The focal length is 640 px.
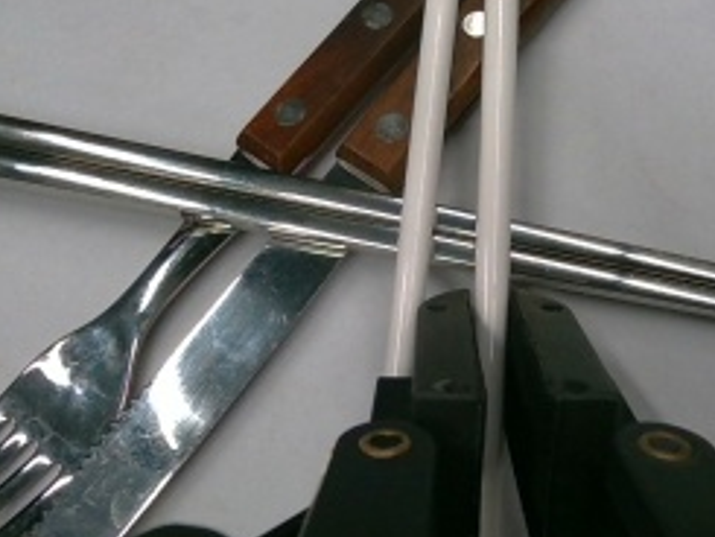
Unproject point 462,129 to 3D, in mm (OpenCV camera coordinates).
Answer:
(21, -27, 125)

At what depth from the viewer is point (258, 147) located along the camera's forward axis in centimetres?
12.2

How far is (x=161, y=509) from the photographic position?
111 millimetres

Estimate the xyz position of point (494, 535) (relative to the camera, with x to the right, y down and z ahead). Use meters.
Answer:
(0.018, 0.036, 0.082)

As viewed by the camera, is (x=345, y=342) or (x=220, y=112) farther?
(x=220, y=112)

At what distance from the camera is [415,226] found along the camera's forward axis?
9.5 centimetres

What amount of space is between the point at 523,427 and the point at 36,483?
0.086 metres

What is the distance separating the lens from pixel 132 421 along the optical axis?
0.374 ft

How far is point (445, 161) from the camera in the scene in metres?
0.115

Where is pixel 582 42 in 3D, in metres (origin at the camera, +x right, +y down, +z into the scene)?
(0.046, -0.046, 0.128)

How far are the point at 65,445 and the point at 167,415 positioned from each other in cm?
1.8

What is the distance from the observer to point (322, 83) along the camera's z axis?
124mm

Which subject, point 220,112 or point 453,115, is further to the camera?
point 220,112

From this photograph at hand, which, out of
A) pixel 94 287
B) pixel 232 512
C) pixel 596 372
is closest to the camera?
pixel 596 372

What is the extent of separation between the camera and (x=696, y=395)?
0.329ft

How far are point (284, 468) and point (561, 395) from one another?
59 mm

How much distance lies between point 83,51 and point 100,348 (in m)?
0.073

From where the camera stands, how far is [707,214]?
0.110 metres

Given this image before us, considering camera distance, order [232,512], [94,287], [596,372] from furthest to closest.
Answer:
[94,287] → [232,512] → [596,372]

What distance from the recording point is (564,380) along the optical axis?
7.0 centimetres

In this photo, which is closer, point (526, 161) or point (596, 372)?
point (596, 372)

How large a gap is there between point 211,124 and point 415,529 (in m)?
0.106

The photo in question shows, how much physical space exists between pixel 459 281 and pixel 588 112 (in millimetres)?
49
